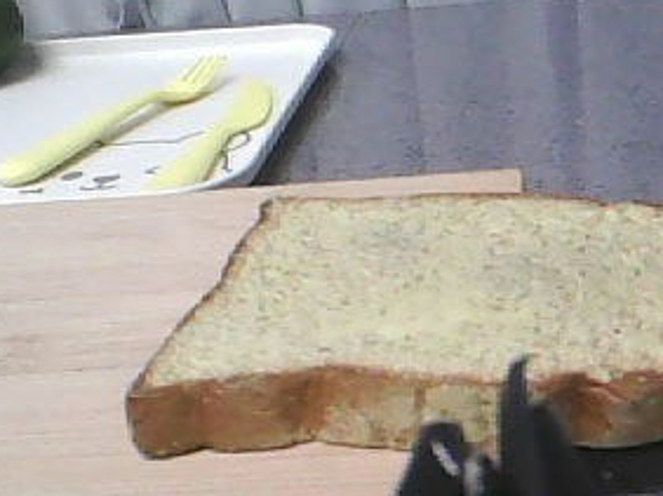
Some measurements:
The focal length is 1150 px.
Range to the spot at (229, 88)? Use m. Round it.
0.62 m.
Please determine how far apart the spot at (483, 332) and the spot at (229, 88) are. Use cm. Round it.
37 cm.
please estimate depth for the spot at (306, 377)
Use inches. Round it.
11 in.
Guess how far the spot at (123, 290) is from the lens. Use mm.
375 mm.
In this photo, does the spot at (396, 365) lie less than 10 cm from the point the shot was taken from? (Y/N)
N.
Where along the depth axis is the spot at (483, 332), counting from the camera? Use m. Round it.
0.28 m.
